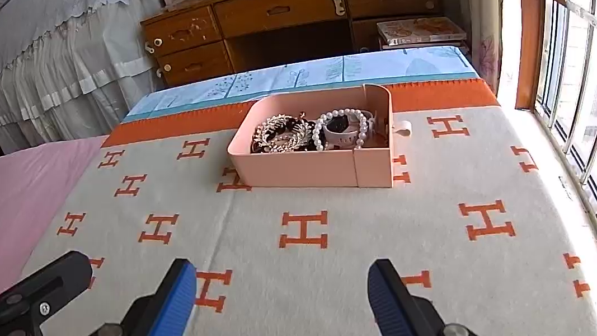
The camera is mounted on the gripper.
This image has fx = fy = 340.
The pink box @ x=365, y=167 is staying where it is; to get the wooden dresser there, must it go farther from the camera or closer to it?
Closer
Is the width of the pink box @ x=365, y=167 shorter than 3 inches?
No
